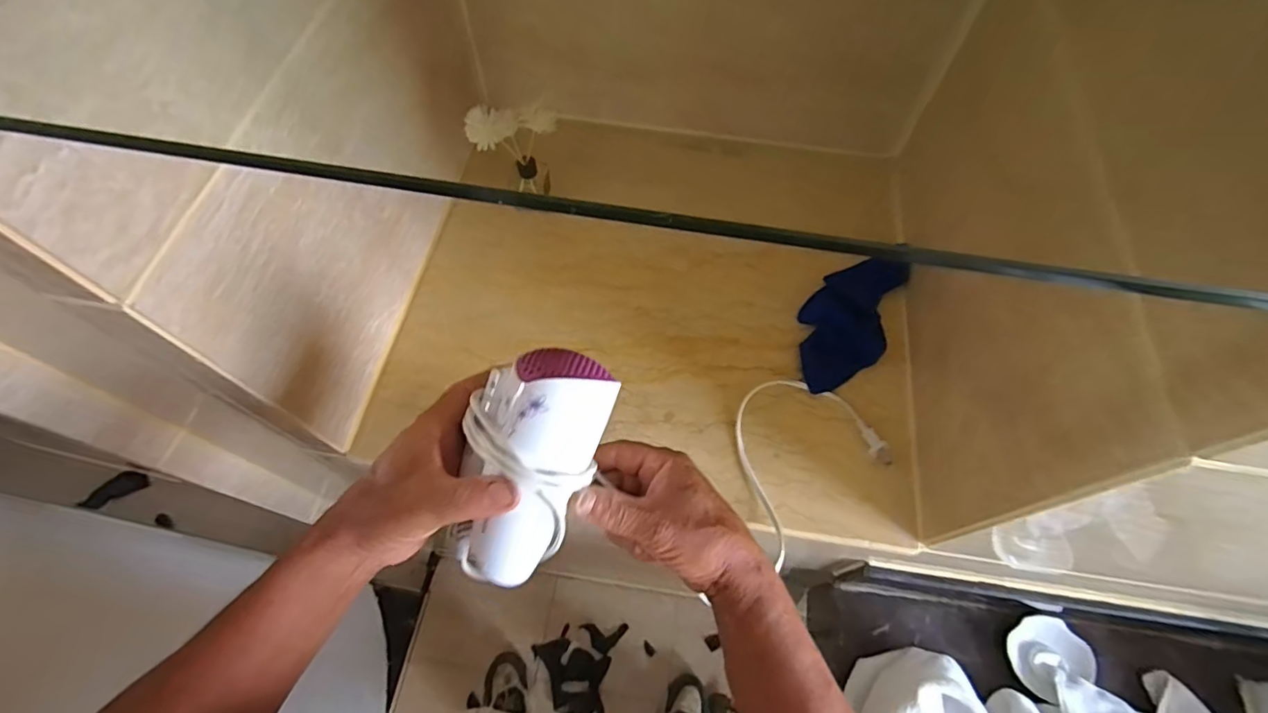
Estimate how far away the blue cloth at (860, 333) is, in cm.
64.2
